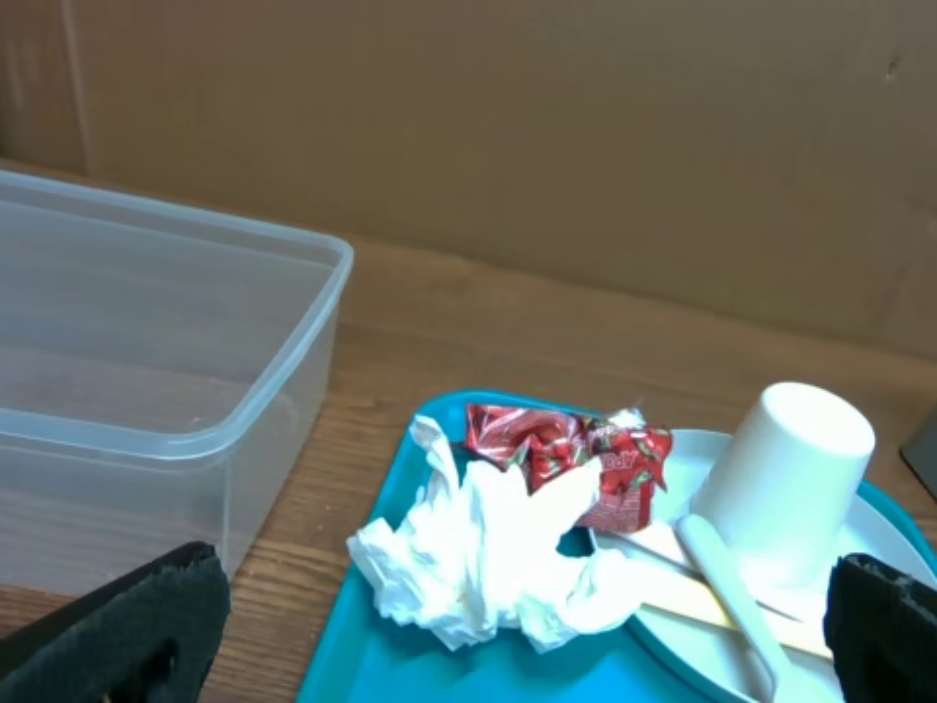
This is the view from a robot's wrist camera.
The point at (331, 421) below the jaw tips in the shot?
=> No.
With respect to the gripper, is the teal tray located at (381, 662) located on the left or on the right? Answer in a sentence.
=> The lateral correction needed for the teal tray is to the left.
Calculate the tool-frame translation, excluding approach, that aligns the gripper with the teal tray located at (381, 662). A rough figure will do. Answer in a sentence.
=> To line the gripper up with the teal tray located at (381, 662) in its own frame, it should move 58 millimeters to the left and 150 millimeters down.
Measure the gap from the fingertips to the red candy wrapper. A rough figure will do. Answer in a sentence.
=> From the fingertips, the distance to the red candy wrapper comes to 242 millimeters.
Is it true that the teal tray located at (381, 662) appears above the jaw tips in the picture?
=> No.
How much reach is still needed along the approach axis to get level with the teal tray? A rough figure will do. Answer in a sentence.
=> Measured along the approach axis, the fingertips are short of the teal tray by 101 millimeters.
